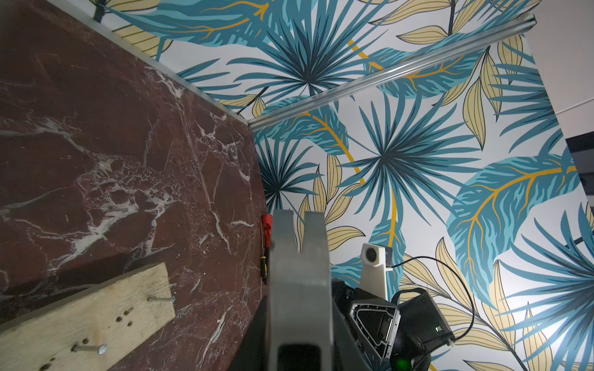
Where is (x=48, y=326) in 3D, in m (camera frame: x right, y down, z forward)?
(-0.227, 0.121, 0.190)

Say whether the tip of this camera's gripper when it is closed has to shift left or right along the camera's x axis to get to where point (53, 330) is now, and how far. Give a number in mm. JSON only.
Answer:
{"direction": "left", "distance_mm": 225}

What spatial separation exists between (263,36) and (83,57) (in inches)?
12.89

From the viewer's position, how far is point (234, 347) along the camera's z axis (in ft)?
1.530

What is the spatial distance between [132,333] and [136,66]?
0.407 metres

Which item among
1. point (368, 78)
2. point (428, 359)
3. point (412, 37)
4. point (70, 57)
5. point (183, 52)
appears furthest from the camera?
point (368, 78)

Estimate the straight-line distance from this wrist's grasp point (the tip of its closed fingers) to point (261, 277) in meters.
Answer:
0.604

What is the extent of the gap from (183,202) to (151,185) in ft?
0.233

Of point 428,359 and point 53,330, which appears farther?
point 428,359

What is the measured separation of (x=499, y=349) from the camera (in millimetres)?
619

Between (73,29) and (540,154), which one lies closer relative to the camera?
(73,29)

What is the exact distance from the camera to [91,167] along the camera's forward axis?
0.928ft

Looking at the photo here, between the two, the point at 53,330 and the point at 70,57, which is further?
the point at 70,57

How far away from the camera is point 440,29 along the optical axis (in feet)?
1.967

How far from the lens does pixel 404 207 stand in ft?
2.301

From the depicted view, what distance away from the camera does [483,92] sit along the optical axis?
657mm

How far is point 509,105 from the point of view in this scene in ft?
2.084

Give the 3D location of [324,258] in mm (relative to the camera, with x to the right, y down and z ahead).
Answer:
(9, 24, 71)

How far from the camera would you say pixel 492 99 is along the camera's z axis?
0.649 meters

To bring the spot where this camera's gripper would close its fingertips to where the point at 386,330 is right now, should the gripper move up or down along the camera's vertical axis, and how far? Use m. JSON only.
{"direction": "down", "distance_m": 0.124}

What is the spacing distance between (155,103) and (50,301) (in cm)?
32.7

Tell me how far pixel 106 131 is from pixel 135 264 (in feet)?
0.629

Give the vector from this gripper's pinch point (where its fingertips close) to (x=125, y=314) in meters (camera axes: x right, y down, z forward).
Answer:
(-0.205, 0.096, 0.154)

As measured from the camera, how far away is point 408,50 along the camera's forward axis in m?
0.654

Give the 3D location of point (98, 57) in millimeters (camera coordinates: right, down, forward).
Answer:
(-308, -186, 324)

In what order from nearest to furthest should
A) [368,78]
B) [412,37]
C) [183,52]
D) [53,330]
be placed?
[53,330], [183,52], [412,37], [368,78]

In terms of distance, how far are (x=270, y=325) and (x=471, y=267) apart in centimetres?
82.1
